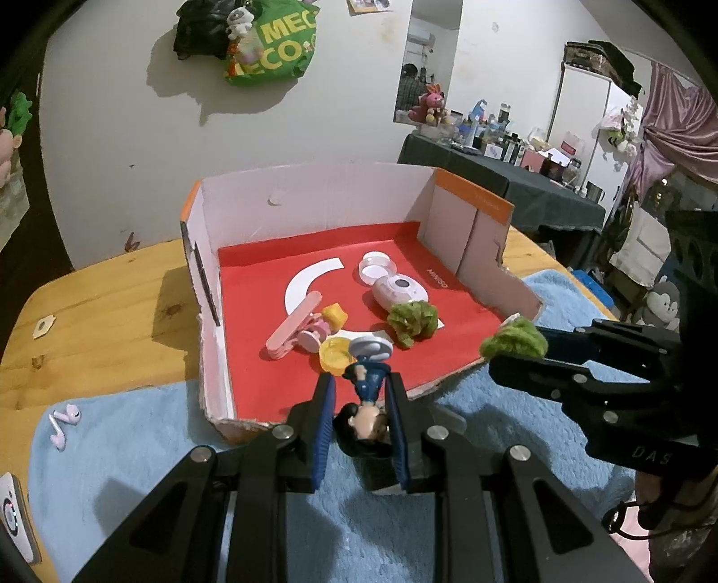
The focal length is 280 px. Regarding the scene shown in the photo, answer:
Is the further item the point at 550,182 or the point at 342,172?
the point at 550,182

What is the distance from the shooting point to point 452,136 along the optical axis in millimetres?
1063

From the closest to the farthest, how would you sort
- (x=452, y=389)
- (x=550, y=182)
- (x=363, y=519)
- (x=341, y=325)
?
(x=363, y=519) < (x=452, y=389) < (x=341, y=325) < (x=550, y=182)

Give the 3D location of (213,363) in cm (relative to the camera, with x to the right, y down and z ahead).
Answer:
(-10.2, 3.7, 17.0)

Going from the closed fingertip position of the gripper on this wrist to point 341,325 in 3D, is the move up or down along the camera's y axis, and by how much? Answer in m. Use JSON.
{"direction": "up", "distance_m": 0.023}

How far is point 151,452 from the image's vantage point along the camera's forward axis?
0.134 m

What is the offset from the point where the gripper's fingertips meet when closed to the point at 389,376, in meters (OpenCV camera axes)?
(0.013, -0.007, -0.015)

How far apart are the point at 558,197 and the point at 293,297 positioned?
3.946 feet

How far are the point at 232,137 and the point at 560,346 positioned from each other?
1.259 metres

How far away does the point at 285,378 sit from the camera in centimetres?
19.4

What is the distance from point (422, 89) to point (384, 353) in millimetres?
1466

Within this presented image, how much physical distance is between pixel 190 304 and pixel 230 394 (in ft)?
0.431

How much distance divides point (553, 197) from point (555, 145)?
112.8cm

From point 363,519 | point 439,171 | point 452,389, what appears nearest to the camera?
point 363,519

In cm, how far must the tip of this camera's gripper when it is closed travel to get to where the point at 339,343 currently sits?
7.9

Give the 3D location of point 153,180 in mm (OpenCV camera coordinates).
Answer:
(-903, -572, 852)

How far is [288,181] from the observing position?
25.6cm

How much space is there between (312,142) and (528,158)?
1.169m

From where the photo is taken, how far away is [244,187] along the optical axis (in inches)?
9.37

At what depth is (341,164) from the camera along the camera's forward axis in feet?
0.878

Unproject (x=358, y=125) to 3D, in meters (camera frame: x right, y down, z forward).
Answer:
(-0.005, -0.866, 1.073)

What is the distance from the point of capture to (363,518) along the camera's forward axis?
0.132m

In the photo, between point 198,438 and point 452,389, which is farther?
point 452,389

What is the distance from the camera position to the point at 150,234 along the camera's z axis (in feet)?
3.269

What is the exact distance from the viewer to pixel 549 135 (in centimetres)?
138.2

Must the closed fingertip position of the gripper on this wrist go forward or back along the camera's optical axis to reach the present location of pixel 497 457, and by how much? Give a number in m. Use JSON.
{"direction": "back", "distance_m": 0.062}

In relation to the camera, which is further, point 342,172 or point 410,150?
point 410,150
